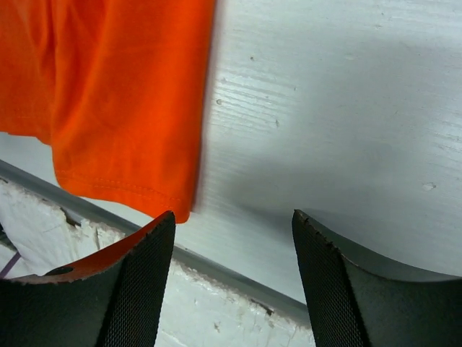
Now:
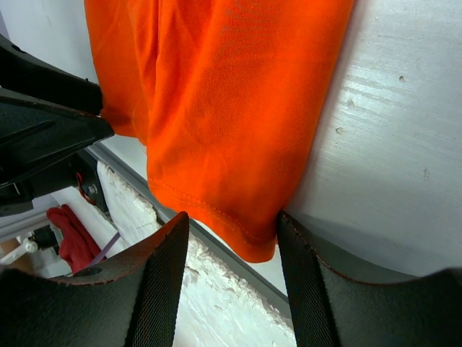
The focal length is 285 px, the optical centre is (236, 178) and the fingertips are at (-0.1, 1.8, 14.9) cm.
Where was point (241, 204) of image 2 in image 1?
[154, 175]
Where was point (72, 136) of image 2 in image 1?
out of view
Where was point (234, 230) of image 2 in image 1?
[151, 199]
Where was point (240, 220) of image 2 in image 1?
[156, 189]
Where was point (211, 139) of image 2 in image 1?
[118, 122]
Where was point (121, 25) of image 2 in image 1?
[7, 29]
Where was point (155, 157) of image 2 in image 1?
[61, 146]
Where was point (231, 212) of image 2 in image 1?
[146, 184]
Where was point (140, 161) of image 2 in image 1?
[39, 163]
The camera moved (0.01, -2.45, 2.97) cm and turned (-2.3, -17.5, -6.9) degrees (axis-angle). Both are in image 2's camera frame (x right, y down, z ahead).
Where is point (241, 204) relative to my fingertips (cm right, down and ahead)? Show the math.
Same point in image 1: (154, 175)
Lens distortion: small
Corrected for the turn = (154, 175) rotated by (2.3, 17.5, 6.9) degrees = (245, 159)
Shift in y = 159 - 204 = -45 px
Pixels from centre = 159 - 178 = -19 px
Depth = (focal length · move down - pixels from centre · move ahead) / shift = (285 · (-2.45) - (-19) · 2.97) / (-45) = (-698.25 - (-56.43)) / (-45) = -641.82 / (-45) = 14.3 cm
Right of the camera = (x - centre x) · depth / focal length = (241 - 236) · 14.3 / 285 = 0.3 cm
Down from the camera = (y - centre y) · depth / focal length = (204 - 178) · 14.3 / 285 = 1.3 cm
From the fingertips = (right, down, depth) - fingertips = (0.3, 1.3, 14.3) - (-0.1, 1.8, 14.9) = (0.4, -0.5, -0.6) cm
Between the fingers? yes
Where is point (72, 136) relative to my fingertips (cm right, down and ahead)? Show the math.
Same point in image 1: out of view, so can't triangulate
Depth ≈ 18.7 cm
Right of the camera = (x - centre x) · depth / focal length = (72 - 236) · 18.7 / 285 = -10.8 cm
Down from the camera = (y - centre y) · depth / focal length = (136 - 178) · 18.7 / 285 = -2.8 cm
From the fingertips = (right, down, depth) - fingertips = (-10.8, -2.8, 18.7) - (-0.1, 1.8, 14.9) = (-10.7, -4.6, 3.8) cm
Between the fingers? no
